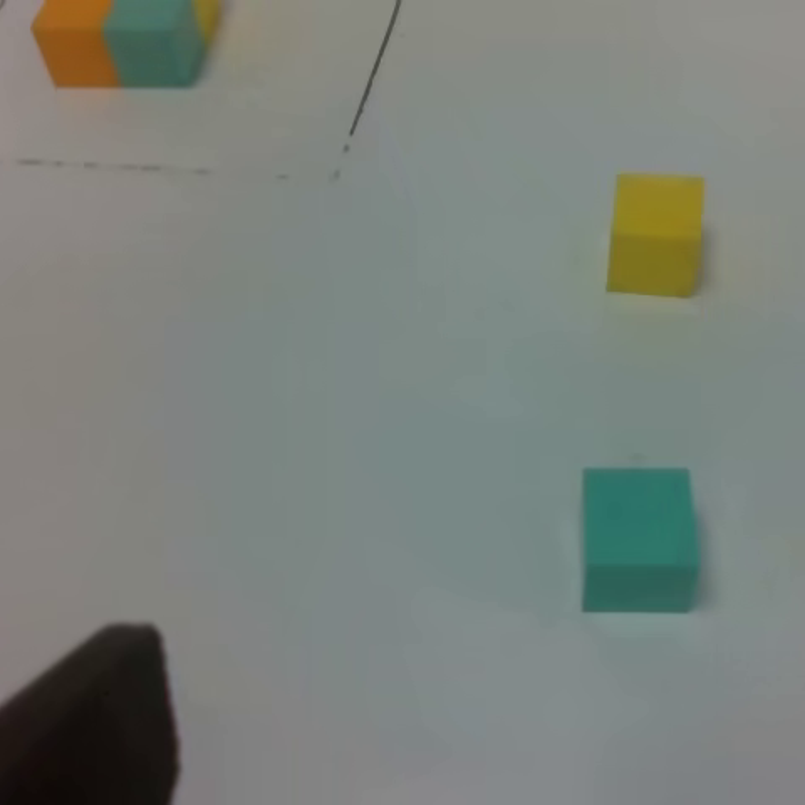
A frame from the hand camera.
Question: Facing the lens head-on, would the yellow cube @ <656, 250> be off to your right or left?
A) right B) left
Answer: B

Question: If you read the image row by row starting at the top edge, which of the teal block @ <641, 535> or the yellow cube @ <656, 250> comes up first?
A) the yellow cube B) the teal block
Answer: A

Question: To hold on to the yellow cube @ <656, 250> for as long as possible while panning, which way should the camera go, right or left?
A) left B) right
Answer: B

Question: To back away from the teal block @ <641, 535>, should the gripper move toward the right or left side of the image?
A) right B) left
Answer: B

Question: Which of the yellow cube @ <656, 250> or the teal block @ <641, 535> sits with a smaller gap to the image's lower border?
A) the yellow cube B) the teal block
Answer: B

